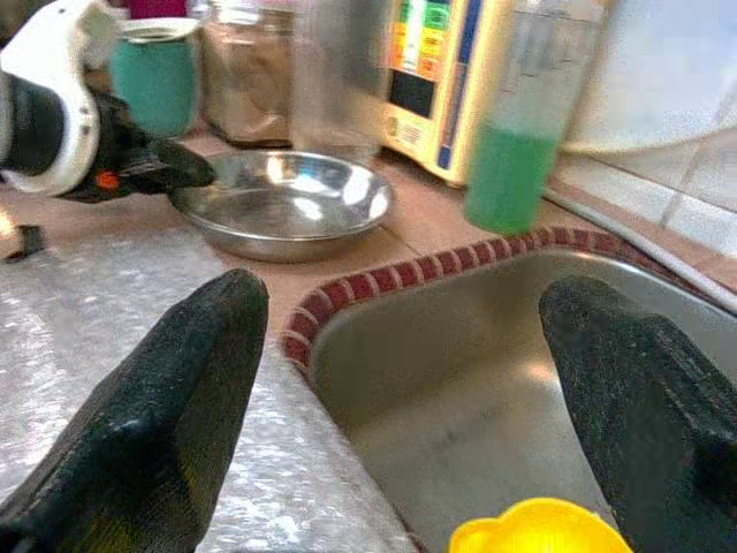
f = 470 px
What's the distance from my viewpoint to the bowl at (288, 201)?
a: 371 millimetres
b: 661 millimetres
a: 371 millimetres
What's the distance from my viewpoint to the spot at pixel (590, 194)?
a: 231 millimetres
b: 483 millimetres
b: 483 millimetres
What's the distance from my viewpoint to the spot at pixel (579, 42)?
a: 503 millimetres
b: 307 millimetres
b: 307 millimetres
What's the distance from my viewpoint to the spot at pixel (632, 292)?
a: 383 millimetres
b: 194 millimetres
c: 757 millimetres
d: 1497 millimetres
a: 383 millimetres
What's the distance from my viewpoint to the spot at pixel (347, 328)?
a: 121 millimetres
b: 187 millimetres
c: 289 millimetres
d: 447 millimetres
c: 289 millimetres
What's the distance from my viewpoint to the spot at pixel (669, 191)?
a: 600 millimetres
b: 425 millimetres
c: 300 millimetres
b: 425 millimetres
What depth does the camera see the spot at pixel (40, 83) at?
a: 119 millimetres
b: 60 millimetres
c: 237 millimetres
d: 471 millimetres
c: 237 millimetres
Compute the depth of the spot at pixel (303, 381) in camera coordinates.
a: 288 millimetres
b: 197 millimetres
b: 197 millimetres
